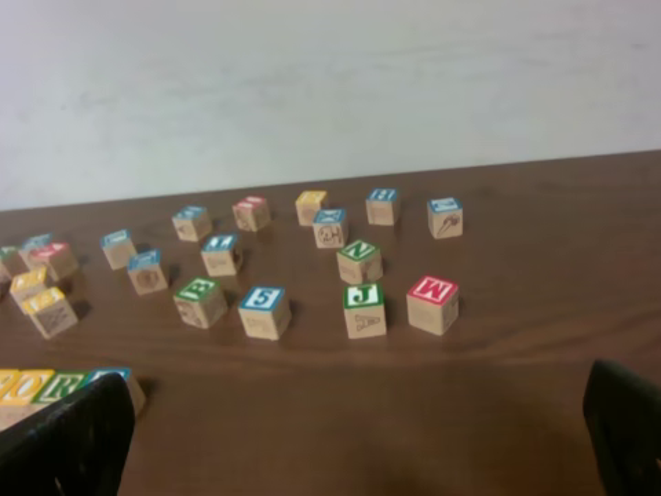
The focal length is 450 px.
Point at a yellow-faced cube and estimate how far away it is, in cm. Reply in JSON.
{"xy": [47, 307], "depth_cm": 39.6}
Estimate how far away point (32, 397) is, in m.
0.302
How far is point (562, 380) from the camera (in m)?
0.293
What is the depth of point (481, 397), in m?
0.289
